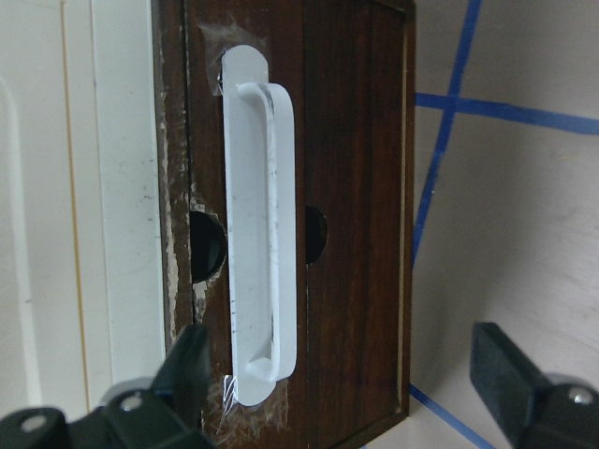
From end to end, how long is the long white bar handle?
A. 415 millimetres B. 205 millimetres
B
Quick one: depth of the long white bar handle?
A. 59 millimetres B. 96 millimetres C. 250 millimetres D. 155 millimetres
C
